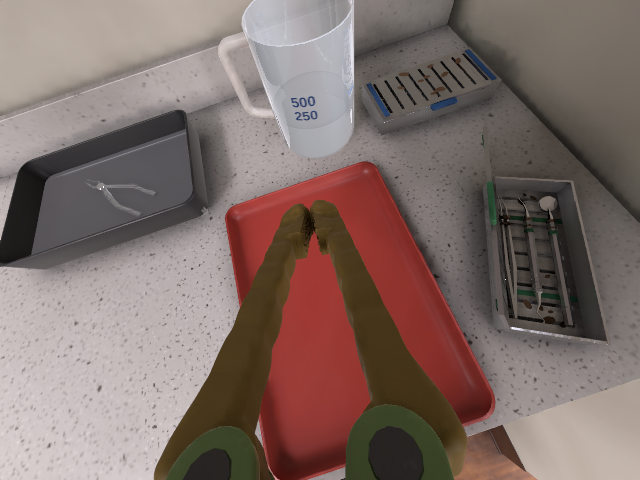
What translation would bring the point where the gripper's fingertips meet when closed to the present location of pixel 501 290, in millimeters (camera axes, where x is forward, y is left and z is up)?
(17, -149, -54)

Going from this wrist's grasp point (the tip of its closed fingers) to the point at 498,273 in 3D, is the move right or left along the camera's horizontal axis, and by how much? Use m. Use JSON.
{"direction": "right", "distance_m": 0.150}

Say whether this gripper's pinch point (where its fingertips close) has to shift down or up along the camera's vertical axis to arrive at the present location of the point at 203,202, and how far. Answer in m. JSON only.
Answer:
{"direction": "up", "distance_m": 0.043}

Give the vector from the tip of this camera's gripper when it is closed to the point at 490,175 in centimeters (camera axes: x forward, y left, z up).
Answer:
(5.6, -16.7, 4.6)

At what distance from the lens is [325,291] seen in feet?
1.02

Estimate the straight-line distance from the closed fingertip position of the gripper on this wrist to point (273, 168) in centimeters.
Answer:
26.1

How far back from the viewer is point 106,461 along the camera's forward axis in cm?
27.5

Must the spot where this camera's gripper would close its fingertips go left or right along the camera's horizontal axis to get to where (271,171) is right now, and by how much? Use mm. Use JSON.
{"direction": "left", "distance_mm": 74}

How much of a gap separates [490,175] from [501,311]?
125mm

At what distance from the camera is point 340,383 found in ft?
0.89

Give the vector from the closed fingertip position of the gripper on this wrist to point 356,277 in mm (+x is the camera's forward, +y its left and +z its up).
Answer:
(-80, -20, -29)

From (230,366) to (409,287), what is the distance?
268 mm

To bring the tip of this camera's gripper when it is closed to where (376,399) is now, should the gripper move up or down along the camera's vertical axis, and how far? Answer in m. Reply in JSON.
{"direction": "down", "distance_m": 0.051}

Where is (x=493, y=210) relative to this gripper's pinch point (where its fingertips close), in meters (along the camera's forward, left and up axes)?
(0.033, -0.153, 0.011)

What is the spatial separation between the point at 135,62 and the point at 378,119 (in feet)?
1.34

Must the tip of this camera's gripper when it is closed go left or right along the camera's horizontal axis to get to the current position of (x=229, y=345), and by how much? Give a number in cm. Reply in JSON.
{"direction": "left", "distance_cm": 2.2}

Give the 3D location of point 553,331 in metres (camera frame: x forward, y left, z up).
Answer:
(0.263, -0.254, -0.099)

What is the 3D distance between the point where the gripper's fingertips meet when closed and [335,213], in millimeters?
24

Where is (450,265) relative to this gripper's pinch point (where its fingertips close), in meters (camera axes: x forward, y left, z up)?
(0.133, -0.171, -0.047)

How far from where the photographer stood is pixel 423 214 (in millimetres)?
336
